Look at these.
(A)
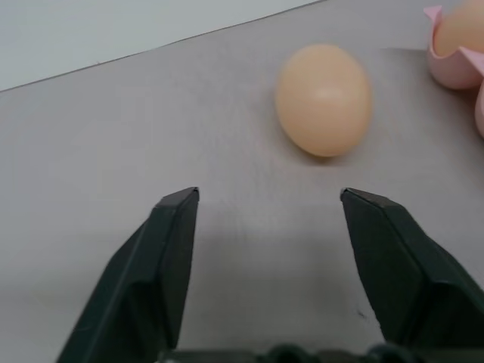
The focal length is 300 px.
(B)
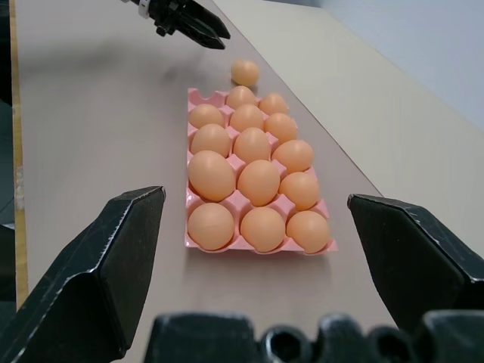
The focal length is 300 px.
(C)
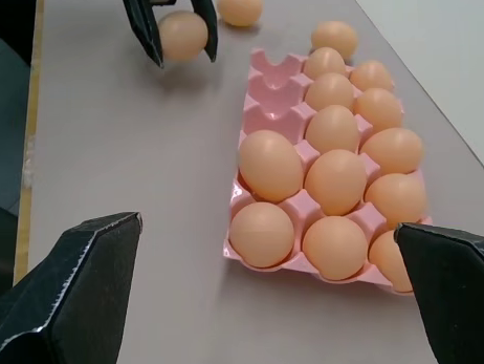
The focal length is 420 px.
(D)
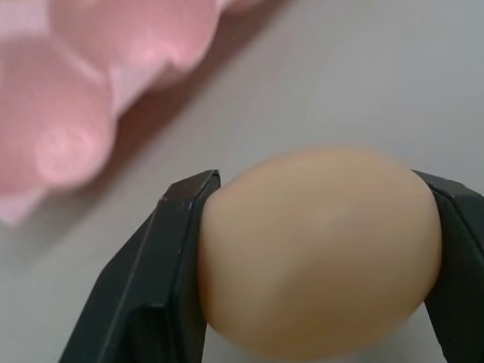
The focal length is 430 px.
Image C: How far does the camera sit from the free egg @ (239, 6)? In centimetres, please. 44.0 centimetres
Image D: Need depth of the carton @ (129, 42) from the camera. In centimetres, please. 13.3 centimetres
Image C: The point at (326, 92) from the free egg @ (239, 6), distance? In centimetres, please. 16.6 centimetres
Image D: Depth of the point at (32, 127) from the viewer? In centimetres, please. 12.1 centimetres
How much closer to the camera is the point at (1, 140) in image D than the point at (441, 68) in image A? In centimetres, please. 2.9 centimetres
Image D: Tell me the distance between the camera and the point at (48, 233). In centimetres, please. 12.2 centimetres
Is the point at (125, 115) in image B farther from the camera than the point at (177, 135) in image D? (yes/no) Yes
